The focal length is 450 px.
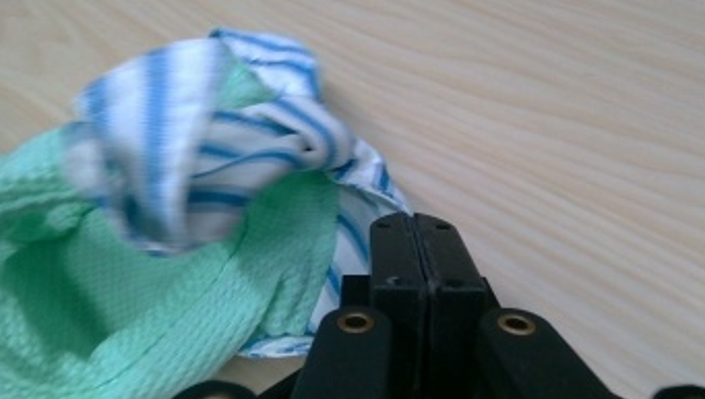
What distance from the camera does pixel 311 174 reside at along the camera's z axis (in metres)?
0.162

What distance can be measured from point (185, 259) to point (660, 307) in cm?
14.8

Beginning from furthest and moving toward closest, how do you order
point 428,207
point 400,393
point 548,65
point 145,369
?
point 548,65 > point 428,207 > point 145,369 > point 400,393

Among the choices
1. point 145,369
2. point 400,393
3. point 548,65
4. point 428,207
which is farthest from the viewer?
point 548,65

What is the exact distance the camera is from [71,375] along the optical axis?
10.2 cm

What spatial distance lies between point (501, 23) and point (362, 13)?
0.069 meters

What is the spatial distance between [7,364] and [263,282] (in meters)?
0.060

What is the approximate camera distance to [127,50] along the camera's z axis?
0.739 ft

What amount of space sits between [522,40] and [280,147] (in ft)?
0.470

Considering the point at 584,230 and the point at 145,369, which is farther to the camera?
the point at 584,230

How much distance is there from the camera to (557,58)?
0.673 ft

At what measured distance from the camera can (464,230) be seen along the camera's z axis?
0.156 m

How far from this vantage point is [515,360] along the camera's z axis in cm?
5.9

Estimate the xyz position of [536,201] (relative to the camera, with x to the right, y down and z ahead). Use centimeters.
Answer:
(6.7, 0.1, 16.1)

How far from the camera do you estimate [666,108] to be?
18.4 cm

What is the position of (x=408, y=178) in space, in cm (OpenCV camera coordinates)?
(2.1, -0.8, 17.0)

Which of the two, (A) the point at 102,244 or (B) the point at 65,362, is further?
(A) the point at 102,244

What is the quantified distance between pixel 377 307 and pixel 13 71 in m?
0.237

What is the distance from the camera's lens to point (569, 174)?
0.547 ft

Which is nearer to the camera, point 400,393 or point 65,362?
point 400,393

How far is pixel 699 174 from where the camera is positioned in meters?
0.163

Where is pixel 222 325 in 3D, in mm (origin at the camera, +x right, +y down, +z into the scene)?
(-33, 32, 113)

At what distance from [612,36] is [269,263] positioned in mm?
194
